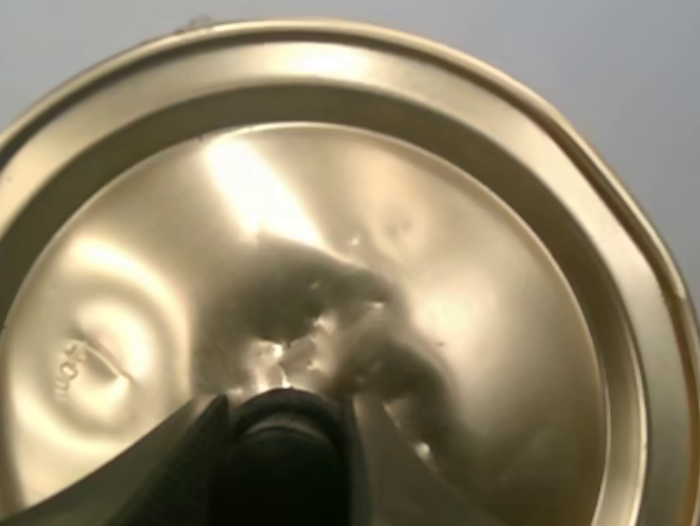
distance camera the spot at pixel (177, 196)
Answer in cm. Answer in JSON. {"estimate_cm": 14}
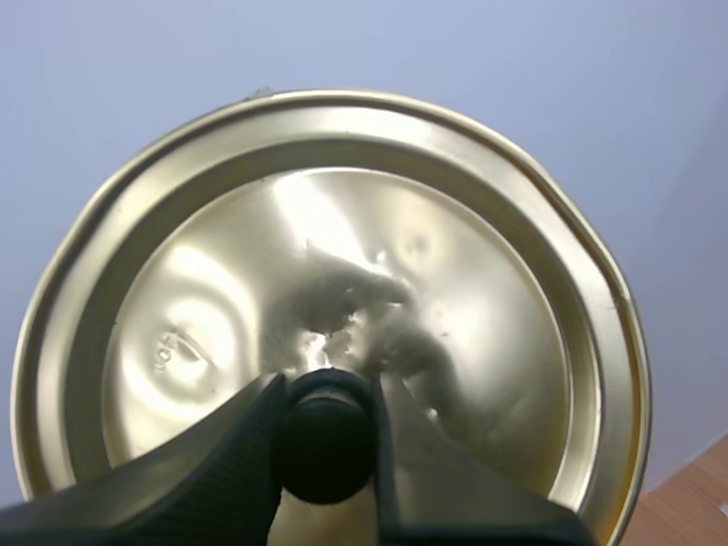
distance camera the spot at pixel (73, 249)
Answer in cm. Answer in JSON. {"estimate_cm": 14}
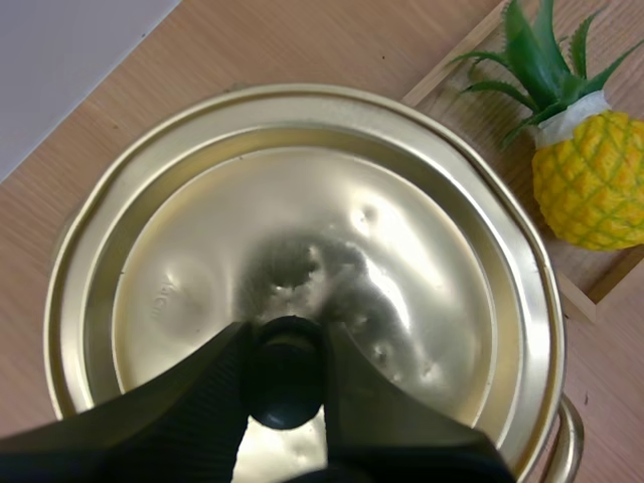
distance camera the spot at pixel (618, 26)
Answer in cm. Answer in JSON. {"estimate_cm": 23}
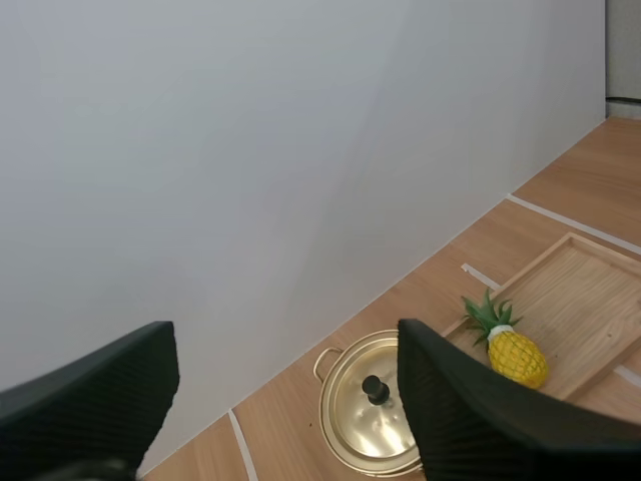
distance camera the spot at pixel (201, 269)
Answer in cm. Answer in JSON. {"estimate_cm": 51}
